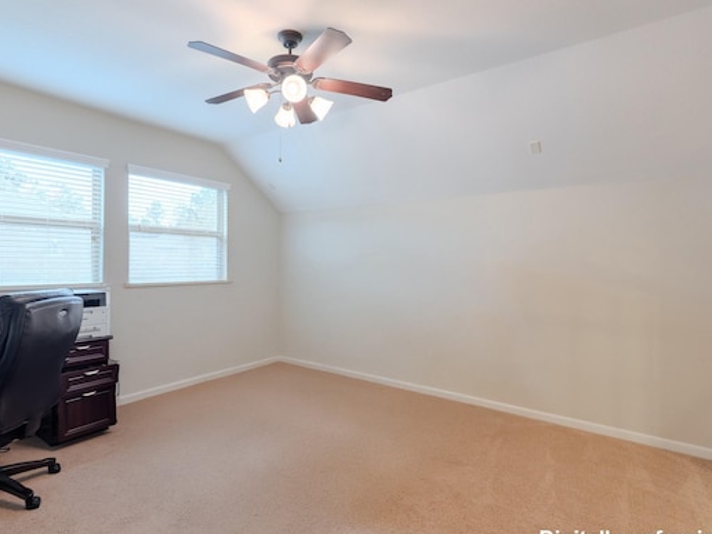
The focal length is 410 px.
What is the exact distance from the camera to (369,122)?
12.5ft

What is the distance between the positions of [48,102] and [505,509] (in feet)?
14.7

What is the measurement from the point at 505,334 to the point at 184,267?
11.1 feet

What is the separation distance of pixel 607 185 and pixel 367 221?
90.9 inches

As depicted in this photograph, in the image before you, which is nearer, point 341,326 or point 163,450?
point 163,450

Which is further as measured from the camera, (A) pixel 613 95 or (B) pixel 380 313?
(B) pixel 380 313

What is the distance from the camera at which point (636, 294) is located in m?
3.40

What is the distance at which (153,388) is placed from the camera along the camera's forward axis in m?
4.07

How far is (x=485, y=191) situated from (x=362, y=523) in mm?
3013

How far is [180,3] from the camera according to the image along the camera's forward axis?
2.13 metres

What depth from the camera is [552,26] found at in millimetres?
2458

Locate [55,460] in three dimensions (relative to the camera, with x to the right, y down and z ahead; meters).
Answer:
(-2.04, 1.31, 2.64)

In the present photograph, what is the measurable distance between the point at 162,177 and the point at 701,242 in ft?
15.3

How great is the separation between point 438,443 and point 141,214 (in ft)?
11.4

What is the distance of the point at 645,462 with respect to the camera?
119 inches

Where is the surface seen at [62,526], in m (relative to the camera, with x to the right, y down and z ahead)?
(-1.52, 1.35, 2.03)

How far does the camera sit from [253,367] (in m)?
5.18

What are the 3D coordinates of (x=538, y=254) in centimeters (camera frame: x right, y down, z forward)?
(160, -11, 380)

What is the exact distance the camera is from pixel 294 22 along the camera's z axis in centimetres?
233

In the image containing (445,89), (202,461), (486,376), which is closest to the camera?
(202,461)

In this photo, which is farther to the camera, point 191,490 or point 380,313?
point 380,313

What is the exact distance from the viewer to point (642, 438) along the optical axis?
3335 mm

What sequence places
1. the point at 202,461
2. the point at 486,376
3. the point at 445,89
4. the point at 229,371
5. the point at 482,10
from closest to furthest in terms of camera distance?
the point at 482,10 → the point at 202,461 → the point at 445,89 → the point at 486,376 → the point at 229,371
